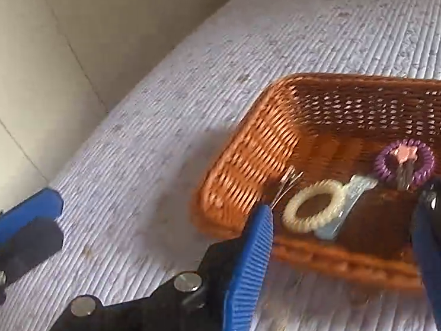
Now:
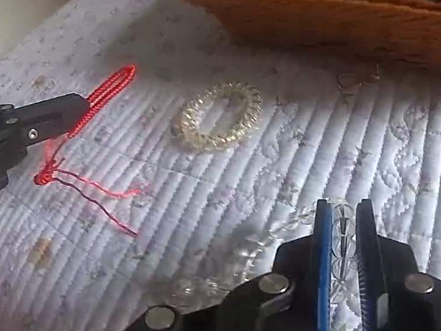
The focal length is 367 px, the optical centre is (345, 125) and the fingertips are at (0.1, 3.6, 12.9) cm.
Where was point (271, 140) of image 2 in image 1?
out of view
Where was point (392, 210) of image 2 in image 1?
out of view
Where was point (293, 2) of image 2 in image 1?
[300, 262]
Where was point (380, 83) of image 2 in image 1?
[384, 300]
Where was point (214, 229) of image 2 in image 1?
out of view
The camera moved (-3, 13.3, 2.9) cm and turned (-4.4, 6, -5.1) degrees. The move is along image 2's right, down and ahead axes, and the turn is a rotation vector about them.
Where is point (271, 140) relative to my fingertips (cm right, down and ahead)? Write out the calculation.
In image 1: out of view, so can't triangulate
Estimated depth ≈ 19.9 cm
Right of the camera = (x - centre x) × depth / focal length = (271 - 345) × 19.9 / 367 = -4.0 cm
Down from the camera = (y - centre y) × depth / focal length = (140 - 125) × 19.9 / 367 = 0.8 cm
From the fingertips = (right, down, depth) - fingertips = (-4.0, 0.8, 19.9) - (0.1, 3.6, 12.9) = (-4.1, -2.8, 7.0) cm
Between the fingers? no
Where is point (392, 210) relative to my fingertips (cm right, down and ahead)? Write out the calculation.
In image 1: out of view, so can't triangulate
Estimated depth ≈ 16.7 cm
Right of the camera = (x - centre x) × depth / focal length = (392 - 345) × 16.7 / 367 = 2.1 cm
Down from the camera = (y - centre y) × depth / focal length = (210 - 125) × 16.7 / 367 = 3.9 cm
From the fingertips = (right, down, depth) - fingertips = (2.1, 3.9, 16.7) - (0.1, 3.6, 12.9) = (2.0, 0.3, 3.8) cm
Between the fingers? no
